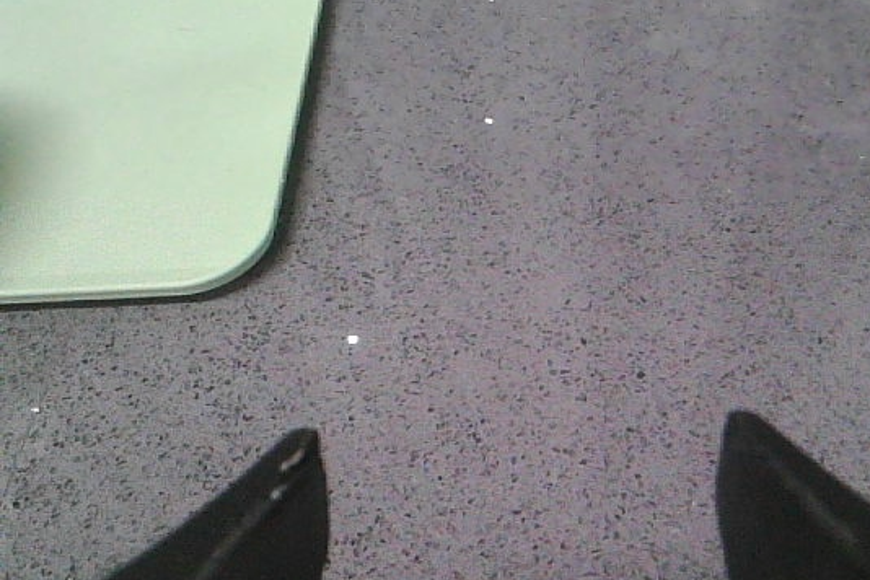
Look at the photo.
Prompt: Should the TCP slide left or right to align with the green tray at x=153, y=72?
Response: The green tray at x=153, y=72 lies to the gripper's left.

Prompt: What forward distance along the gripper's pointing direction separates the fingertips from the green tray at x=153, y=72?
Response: The along-axis distance from the fingertips to the green tray at x=153, y=72 works out to 350 millimetres.

